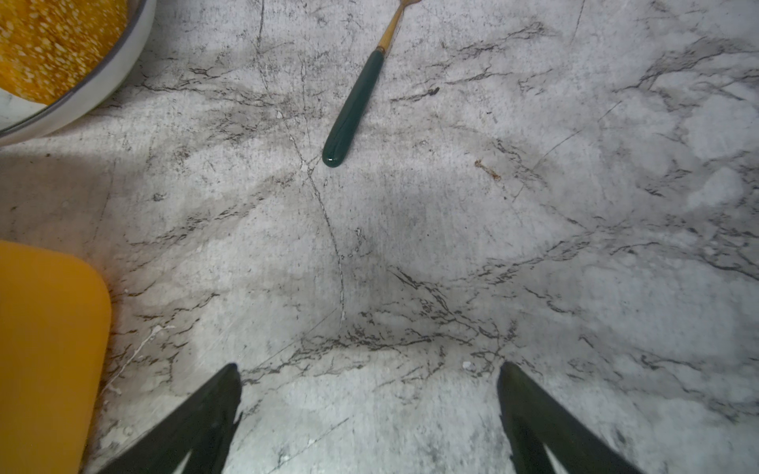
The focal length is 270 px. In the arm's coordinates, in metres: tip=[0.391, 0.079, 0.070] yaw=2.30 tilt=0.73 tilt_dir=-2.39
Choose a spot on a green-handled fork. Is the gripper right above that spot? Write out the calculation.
Green-handled fork: at (354, 111)
Spot straight below the gripper: (374, 354)
Gap right in the picture ≈ -0.012 m
Gap up in the picture ≈ 0.141 m
Picture right, in the arm's axes = (cos(yaw), sin(yaw)) = (cos(2.30), sin(2.30)) = (-0.666, 0.746)
Picture up, in the arm's axes = (-sin(yaw), cos(yaw)) = (-0.746, -0.666)
Move = gap right * picture right + gap up * picture up = -0.012 * (-0.666, 0.746) + 0.141 * (-0.746, -0.666) = (-0.097, -0.103) m
New position = tip + move = (0.391, 0.079) + (-0.097, -0.103) = (0.294, -0.024) m
Distance to move = sqrt((-0.097)^2 + (-0.103)^2) = 0.141 m
Lined up (within 0.02 m)? 0.141 >= 0.02, so no
